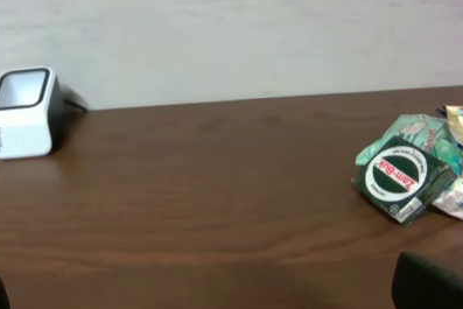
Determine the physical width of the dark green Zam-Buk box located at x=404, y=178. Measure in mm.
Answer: 64
